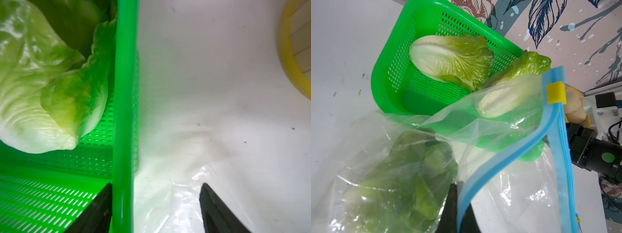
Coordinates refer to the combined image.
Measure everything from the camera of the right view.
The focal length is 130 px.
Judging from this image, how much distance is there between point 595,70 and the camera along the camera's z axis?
1.991ft

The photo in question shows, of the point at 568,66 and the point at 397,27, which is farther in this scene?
the point at 568,66

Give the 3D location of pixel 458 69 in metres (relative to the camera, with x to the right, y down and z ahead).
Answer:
(-0.019, -0.099, 0.293)

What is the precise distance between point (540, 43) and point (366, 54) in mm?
551

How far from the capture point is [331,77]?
0.23 m

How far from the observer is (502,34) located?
0.46m

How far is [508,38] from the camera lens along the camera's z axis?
18.68 inches

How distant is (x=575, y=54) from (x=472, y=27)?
0.46 m

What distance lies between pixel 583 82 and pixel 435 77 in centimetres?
73.7

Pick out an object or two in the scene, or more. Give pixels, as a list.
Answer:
- clear zipper bag (502, 159)

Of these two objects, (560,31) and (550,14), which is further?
(560,31)

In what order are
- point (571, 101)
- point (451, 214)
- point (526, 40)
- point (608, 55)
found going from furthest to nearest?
1. point (608, 55)
2. point (526, 40)
3. point (571, 101)
4. point (451, 214)

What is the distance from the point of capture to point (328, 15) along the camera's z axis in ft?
0.81

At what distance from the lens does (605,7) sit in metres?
0.39

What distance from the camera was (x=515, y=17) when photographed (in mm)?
414

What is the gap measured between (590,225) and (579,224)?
6.5 centimetres

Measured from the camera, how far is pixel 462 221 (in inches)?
2.51

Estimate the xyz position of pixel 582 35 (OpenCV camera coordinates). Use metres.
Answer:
(0.383, -0.254, 0.466)
